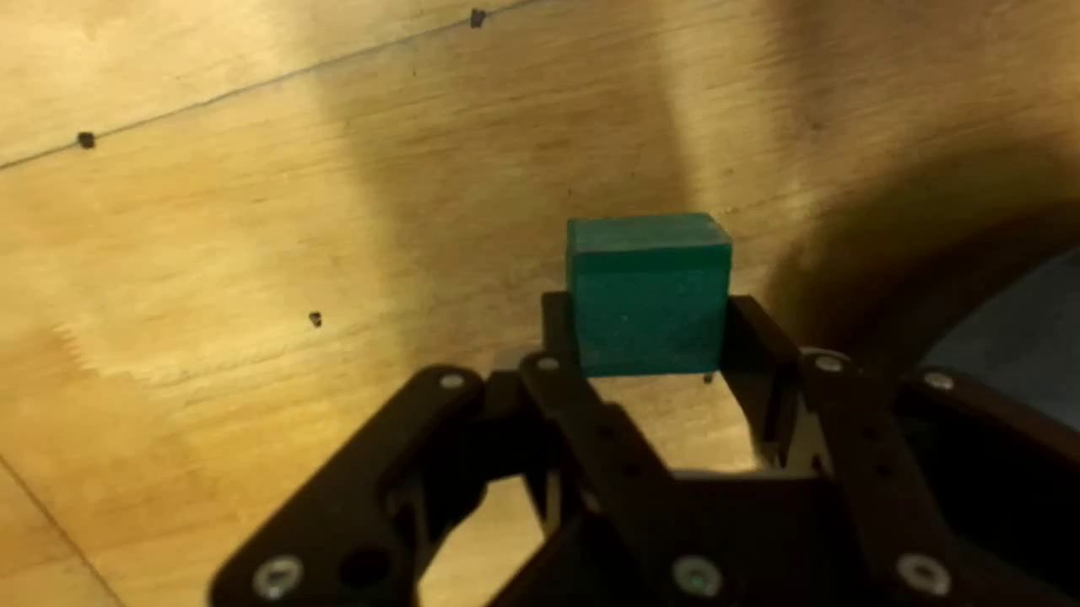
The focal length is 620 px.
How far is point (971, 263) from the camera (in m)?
0.194
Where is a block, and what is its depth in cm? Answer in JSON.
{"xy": [650, 312], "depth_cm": 15.3}
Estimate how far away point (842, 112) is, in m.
0.188
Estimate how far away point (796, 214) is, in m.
0.200
